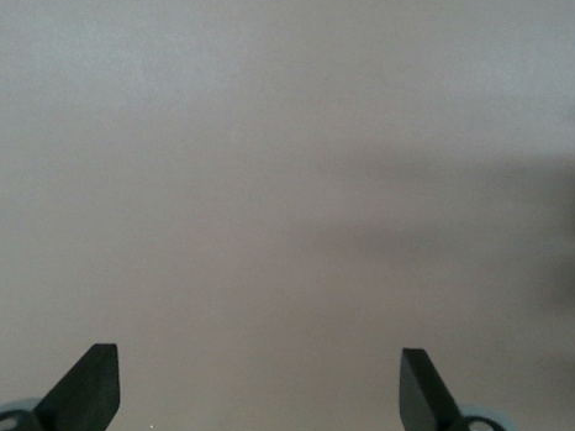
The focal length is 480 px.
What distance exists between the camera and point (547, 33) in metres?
0.579

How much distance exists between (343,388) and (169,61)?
497 mm

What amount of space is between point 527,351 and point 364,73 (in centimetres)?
44.9

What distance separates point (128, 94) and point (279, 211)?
23.9 centimetres

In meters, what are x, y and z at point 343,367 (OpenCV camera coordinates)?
(0.078, 0.211, 0.675)

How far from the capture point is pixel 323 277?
64.5cm

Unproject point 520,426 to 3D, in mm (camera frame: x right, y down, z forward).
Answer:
(338, 306, 702)

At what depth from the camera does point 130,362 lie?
0.667 meters

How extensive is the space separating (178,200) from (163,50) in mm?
188

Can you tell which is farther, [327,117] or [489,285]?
[489,285]

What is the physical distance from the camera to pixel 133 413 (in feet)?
2.246

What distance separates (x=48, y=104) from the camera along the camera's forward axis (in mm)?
586

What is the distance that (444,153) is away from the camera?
2.002ft

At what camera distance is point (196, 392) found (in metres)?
0.679

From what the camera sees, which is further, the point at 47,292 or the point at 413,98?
the point at 47,292

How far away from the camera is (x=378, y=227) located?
0.631 metres

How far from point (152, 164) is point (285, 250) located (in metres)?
0.204

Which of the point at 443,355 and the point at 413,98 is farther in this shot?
the point at 443,355

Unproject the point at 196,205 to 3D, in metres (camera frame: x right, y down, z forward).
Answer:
(-0.117, -0.013, 0.619)

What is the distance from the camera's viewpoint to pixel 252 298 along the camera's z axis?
65.0 cm

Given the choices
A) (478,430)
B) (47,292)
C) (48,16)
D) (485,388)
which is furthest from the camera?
(485,388)

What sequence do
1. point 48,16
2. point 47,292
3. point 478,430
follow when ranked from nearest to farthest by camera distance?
point 478,430, point 48,16, point 47,292

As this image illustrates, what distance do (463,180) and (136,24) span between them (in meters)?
0.455
